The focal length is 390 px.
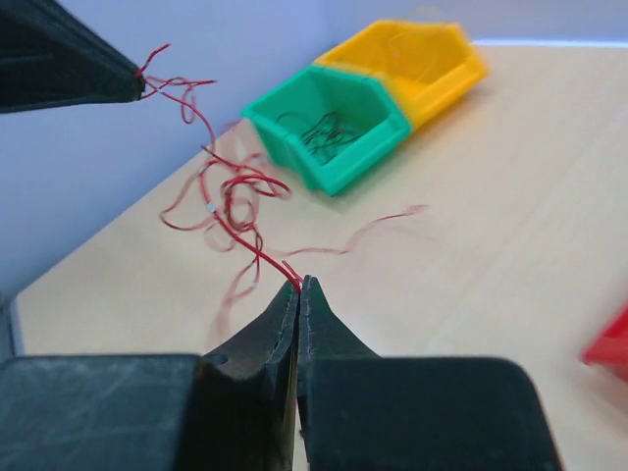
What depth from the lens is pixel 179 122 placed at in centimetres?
65.7

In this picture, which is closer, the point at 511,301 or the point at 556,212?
the point at 511,301

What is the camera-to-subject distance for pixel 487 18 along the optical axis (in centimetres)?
52.5

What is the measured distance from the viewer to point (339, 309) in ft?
1.079

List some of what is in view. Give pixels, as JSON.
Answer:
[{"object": "cables", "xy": [257, 251]}]

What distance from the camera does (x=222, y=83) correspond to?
68.0 centimetres

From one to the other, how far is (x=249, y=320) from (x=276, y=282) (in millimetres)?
45

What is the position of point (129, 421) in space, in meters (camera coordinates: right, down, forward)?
(-0.015, 0.015, 0.031)

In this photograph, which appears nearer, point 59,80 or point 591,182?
point 59,80

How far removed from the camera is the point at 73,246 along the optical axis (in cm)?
61.7

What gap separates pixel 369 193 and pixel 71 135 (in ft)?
1.500

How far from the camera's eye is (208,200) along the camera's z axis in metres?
0.527

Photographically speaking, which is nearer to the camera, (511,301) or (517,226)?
(511,301)

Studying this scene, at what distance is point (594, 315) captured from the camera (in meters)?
0.250

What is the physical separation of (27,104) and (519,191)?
358 mm

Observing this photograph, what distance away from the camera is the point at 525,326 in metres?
0.262

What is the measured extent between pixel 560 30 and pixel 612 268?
0.355 metres

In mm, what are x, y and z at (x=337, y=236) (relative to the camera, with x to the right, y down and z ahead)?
(21, -1, 390)
